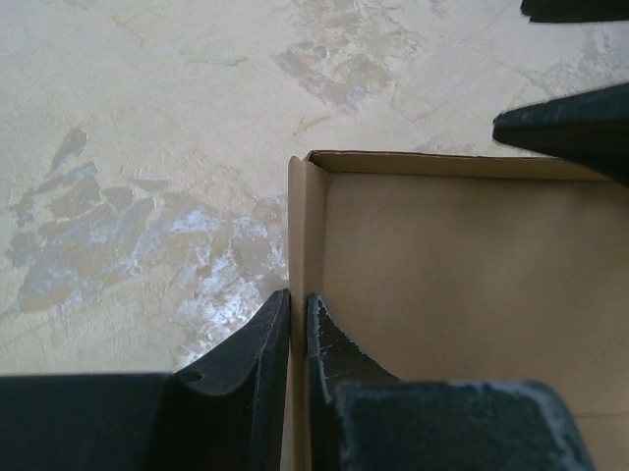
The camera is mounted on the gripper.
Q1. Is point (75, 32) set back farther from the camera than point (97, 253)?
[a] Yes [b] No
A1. a

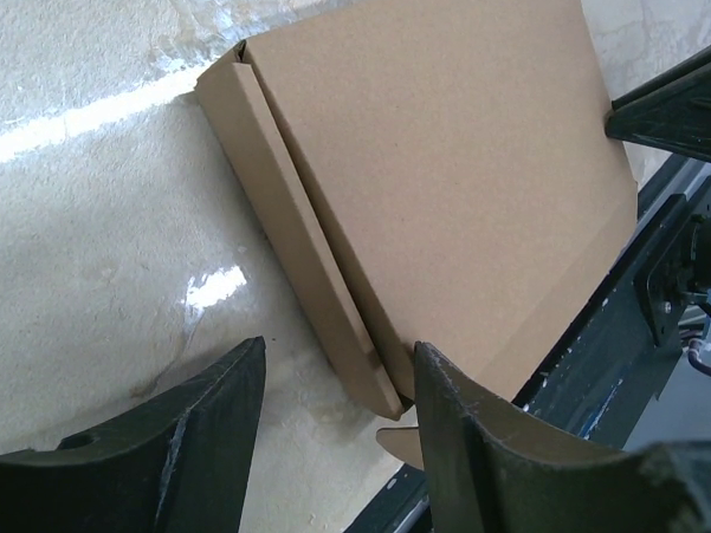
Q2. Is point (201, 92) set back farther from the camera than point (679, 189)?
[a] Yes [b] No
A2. b

